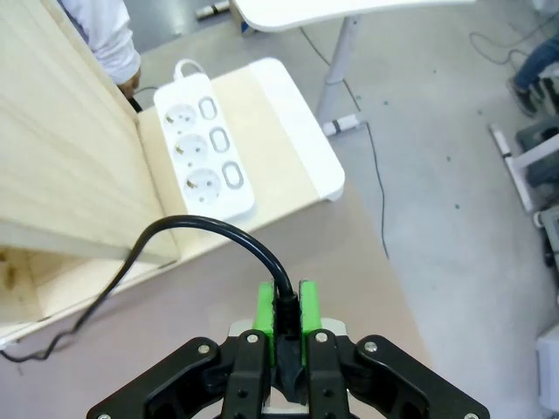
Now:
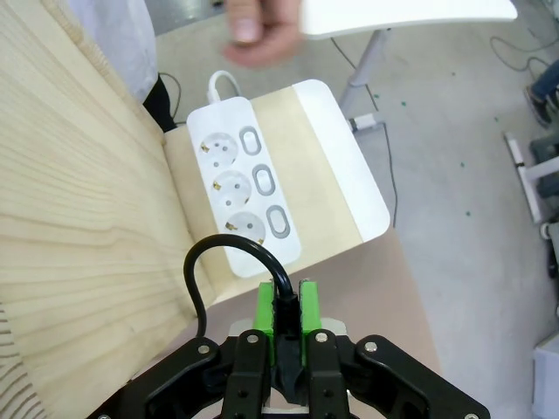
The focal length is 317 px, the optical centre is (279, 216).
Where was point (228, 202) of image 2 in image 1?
[190, 164]
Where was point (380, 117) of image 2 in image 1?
[362, 117]
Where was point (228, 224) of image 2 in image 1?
[189, 182]
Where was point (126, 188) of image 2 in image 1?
[90, 128]
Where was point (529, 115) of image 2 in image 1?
[514, 106]
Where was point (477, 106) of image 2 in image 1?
[459, 100]
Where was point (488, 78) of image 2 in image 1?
[470, 73]
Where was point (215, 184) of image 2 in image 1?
[177, 148]
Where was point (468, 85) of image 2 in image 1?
[450, 82]
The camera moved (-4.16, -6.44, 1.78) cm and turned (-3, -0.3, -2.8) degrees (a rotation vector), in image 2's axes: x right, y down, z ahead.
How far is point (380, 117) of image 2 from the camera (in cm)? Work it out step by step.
Match in image 1: (362, 117)
Lens distortion: too large to triangulate
Estimated depth ≈ 137.9 cm
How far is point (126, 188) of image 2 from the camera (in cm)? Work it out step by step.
Match in image 1: (90, 128)
Lens distortion: too large to triangulate
Estimated depth ≈ 17.8 cm
